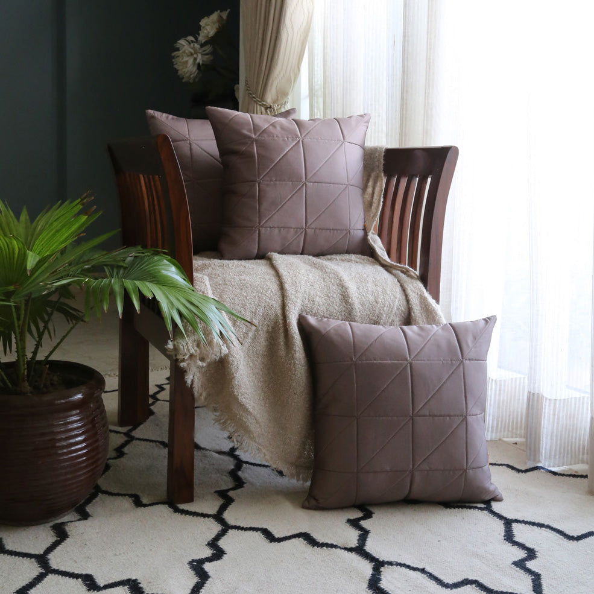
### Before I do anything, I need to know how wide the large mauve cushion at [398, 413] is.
Close to 0.39 m.

